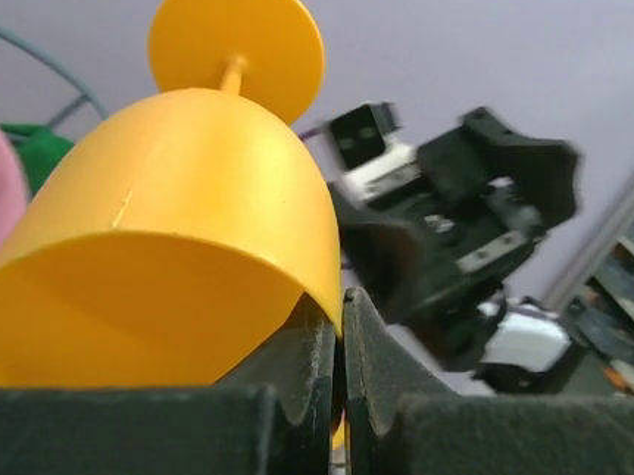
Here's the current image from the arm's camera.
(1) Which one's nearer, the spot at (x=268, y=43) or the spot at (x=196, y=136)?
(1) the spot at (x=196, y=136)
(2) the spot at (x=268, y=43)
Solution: (1) the spot at (x=196, y=136)
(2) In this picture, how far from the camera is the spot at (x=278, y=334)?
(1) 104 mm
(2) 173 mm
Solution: (1) 104 mm
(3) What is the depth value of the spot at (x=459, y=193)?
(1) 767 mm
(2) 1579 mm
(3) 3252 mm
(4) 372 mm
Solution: (4) 372 mm
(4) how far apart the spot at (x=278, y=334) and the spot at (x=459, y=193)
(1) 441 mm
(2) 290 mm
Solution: (2) 290 mm
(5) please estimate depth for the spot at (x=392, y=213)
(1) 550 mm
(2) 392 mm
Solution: (2) 392 mm
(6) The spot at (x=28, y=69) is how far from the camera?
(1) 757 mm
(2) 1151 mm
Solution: (1) 757 mm
